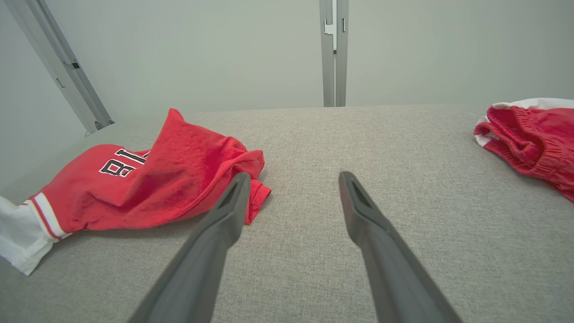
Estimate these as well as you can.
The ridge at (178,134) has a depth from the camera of 220mm.
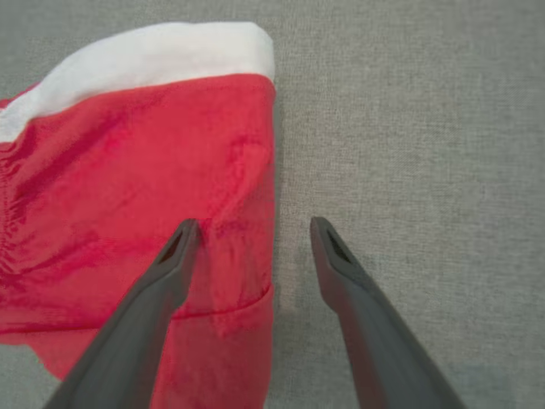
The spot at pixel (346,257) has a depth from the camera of 90mm.
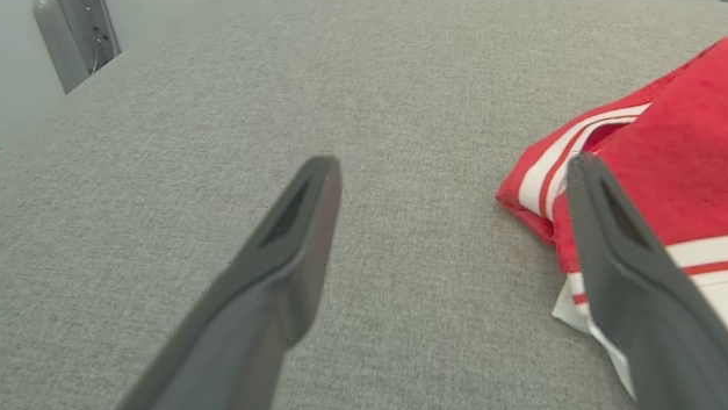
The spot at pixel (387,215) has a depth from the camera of 267mm.
